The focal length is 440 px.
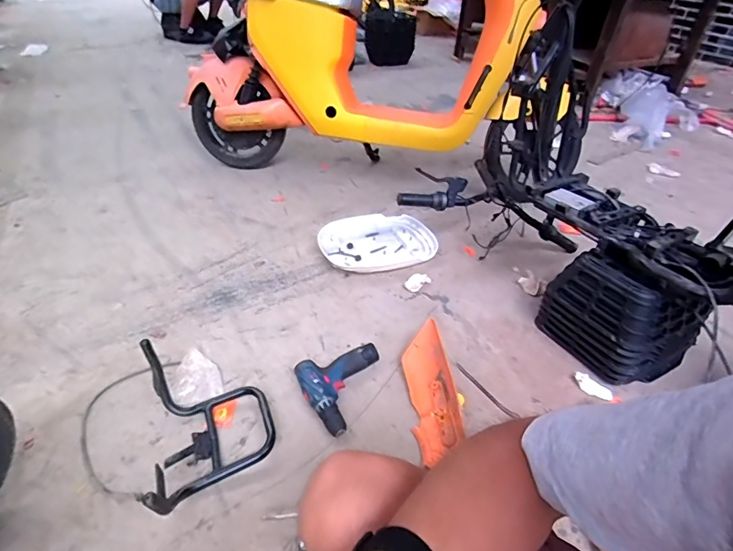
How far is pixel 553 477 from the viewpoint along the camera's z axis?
29.0 centimetres

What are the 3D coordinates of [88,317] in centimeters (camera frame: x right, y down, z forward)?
(-68.8, 10.3, 108.3)

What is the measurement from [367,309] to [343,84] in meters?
0.821

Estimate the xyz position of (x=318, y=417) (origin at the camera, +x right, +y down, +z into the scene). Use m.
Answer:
(-0.097, 0.287, 0.890)

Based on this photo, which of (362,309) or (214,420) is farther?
(362,309)

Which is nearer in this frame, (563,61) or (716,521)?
(716,521)

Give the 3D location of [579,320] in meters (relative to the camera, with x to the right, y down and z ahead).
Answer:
(0.485, 0.104, 1.000)

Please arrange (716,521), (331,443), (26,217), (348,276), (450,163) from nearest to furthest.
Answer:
1. (716,521)
2. (331,443)
3. (348,276)
4. (26,217)
5. (450,163)

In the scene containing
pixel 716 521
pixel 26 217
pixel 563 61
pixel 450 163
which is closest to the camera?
pixel 716 521

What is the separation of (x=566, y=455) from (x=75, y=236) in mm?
1484

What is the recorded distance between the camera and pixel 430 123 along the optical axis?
1578 millimetres

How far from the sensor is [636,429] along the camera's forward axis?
25.9 cm

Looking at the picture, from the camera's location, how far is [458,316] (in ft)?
3.718

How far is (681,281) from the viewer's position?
84.7 centimetres

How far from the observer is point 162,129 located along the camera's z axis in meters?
2.003

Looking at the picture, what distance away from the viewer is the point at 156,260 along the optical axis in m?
1.269

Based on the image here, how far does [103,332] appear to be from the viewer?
104.7 cm

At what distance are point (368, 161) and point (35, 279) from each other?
1217mm

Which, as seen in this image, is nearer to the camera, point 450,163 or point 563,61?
point 563,61

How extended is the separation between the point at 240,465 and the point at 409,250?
764 millimetres

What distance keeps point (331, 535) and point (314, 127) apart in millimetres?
1441

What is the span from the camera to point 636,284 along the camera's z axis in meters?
0.906

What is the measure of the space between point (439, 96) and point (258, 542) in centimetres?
248.7
